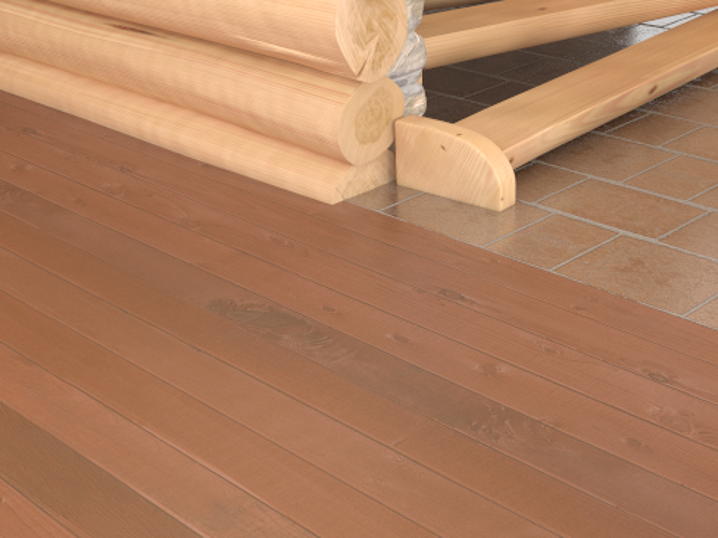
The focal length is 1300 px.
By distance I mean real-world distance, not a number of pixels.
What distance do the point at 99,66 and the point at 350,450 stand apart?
319cm

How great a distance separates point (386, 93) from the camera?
16.6 ft

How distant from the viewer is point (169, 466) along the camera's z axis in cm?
343

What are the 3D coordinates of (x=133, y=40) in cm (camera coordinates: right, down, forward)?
(-102, -104, 587)

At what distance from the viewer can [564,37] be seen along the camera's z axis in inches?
235

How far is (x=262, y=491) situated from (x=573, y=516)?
2.54 ft

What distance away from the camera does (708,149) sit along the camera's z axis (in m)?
5.43

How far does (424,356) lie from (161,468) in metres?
0.91

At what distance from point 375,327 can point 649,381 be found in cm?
87

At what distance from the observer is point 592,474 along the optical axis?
332 cm

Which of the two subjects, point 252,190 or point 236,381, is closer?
point 236,381

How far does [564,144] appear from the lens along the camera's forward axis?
5556 mm

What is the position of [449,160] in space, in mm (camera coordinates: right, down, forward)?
(345, -413, 4987)

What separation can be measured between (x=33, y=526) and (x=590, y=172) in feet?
9.39

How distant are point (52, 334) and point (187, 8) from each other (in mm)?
1768

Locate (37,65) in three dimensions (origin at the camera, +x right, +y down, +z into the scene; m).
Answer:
(-1.63, -1.03, 6.56)

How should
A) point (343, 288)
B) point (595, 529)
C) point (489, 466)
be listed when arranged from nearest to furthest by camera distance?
point (595, 529) → point (489, 466) → point (343, 288)

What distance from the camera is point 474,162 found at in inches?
193

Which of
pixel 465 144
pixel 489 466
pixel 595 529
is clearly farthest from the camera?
pixel 465 144

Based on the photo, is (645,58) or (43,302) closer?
(43,302)

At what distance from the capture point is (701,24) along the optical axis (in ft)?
21.3

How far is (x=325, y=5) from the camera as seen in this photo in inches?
185

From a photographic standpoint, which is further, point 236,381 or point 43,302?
point 43,302
